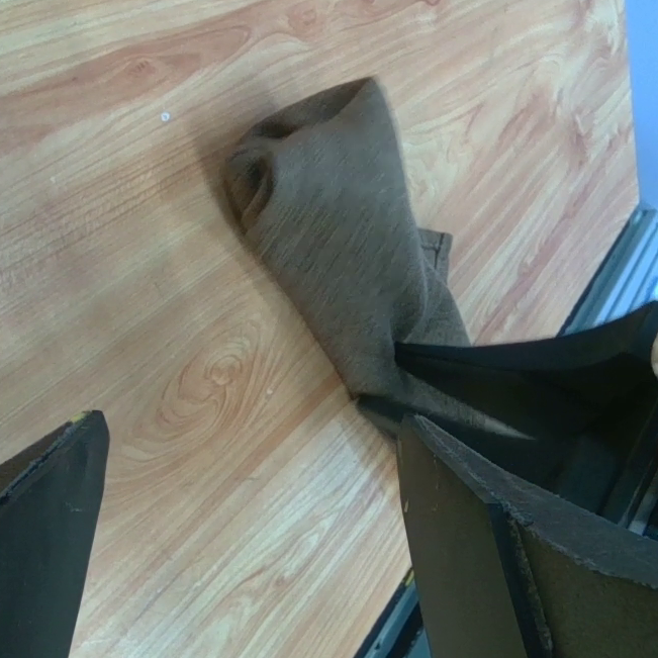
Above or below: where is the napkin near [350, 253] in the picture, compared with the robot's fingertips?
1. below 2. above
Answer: 2. above
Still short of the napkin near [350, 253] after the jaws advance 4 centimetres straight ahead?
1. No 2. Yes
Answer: 2. Yes
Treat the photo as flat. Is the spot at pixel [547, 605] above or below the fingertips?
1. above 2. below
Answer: 2. below
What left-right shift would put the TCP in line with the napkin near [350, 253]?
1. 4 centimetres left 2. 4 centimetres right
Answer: 2. 4 centimetres right
